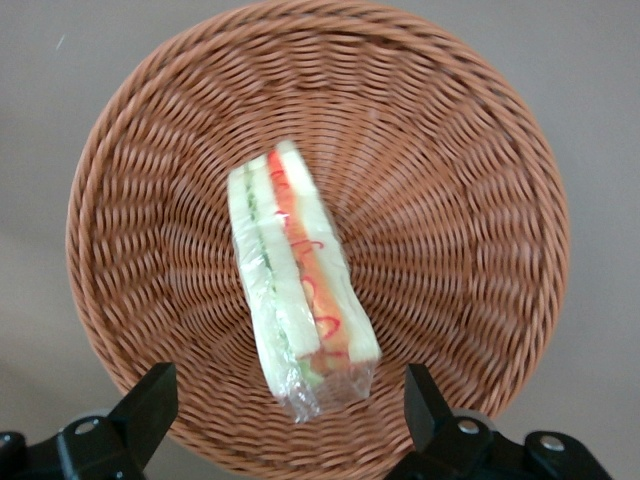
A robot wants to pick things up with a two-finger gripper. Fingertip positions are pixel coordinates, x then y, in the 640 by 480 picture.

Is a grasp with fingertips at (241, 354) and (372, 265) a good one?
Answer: Yes

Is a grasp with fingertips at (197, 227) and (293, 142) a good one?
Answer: No

